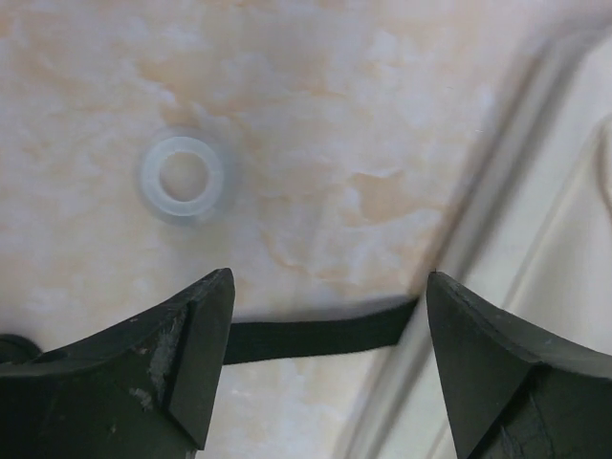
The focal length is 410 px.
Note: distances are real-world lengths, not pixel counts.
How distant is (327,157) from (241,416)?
0.502 feet

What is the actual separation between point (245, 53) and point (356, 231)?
0.363 ft

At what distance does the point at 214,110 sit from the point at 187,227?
0.06m

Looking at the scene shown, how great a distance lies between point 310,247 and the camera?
0.23m

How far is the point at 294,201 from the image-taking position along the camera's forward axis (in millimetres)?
224

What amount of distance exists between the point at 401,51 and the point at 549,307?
155 mm

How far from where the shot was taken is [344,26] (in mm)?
216

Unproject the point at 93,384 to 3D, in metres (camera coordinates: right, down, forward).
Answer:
(-0.033, 0.024, 0.065)

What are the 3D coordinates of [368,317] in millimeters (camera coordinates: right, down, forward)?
(35, 49, 226)

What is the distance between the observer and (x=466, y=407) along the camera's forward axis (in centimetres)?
10.2

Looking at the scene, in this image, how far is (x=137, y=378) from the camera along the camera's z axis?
3.10 inches

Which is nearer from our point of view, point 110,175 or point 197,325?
point 197,325

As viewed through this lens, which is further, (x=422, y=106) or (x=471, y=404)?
(x=422, y=106)

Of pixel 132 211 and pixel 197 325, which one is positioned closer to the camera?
pixel 197 325

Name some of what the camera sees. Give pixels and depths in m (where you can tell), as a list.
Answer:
- black strap (320, 337): 0.229 m
- white ring (183, 178)

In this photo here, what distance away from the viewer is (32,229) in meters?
0.22

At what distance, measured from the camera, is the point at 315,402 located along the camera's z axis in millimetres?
237

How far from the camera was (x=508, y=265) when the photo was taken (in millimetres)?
205
